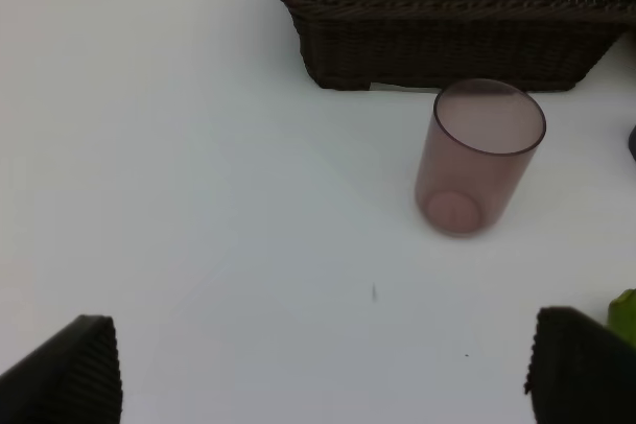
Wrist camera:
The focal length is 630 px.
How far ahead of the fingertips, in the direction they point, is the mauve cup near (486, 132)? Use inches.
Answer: That'd be 11.8 in.
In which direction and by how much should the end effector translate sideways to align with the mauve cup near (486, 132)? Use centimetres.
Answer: For the mauve cup near (486, 132): 11.7 cm to the right.
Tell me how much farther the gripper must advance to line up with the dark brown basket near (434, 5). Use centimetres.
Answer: About 36.9 cm, forward only.
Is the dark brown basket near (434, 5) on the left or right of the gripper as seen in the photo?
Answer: Right for the dark brown basket near (434, 5).
